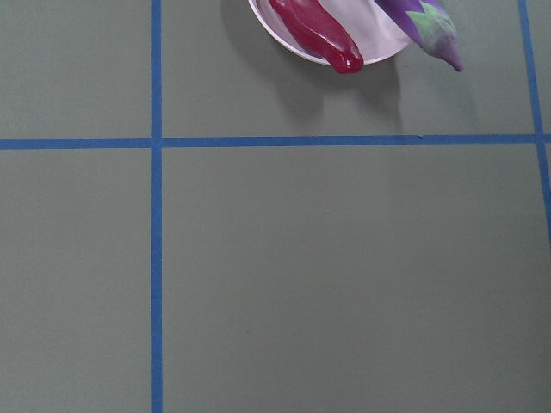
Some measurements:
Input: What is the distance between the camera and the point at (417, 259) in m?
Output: 0.401 metres
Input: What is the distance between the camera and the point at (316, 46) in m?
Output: 0.384 metres
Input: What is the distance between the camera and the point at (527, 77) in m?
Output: 0.438 metres
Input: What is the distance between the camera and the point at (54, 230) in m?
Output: 0.371 metres
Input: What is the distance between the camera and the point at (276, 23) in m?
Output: 0.407 metres
